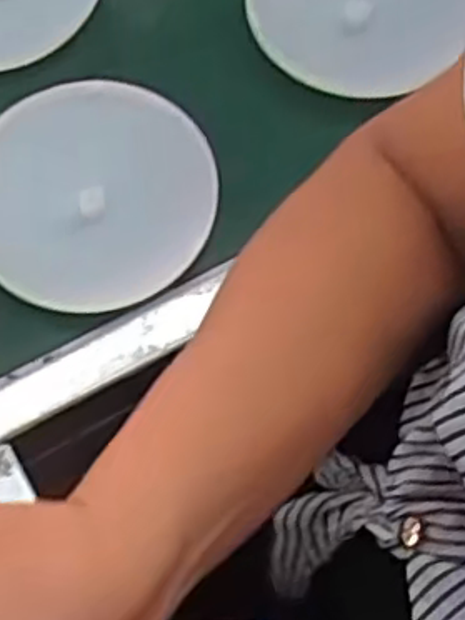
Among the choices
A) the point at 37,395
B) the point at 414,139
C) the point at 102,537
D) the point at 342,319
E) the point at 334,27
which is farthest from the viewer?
the point at 334,27

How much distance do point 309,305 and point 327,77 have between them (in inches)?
9.13

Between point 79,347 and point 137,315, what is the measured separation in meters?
0.029

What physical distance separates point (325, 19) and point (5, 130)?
6.72 inches

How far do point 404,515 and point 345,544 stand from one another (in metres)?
0.042

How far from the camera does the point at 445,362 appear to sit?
40.7 centimetres

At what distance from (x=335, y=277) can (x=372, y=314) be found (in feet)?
0.062

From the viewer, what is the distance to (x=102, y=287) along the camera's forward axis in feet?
1.370

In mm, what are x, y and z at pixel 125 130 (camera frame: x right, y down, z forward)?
(-49, -82, 438)

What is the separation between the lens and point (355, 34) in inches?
19.57

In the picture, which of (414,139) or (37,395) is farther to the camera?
(37,395)

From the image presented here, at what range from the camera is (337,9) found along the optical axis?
1.602ft

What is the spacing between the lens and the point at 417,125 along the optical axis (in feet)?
1.193

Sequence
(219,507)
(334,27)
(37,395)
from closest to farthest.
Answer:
(219,507) < (37,395) < (334,27)

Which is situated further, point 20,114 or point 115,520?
point 20,114

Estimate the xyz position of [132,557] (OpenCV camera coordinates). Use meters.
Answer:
(-0.025, 0.062, 0.238)

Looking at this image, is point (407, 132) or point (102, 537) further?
point (407, 132)

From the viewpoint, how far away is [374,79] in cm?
51.0

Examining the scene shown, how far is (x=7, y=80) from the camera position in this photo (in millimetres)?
479

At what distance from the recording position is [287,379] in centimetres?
29.4

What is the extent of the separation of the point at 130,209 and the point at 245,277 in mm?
127

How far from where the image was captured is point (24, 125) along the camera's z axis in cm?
44.1

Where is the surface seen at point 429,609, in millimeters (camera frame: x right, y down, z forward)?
(76, 116, 374)
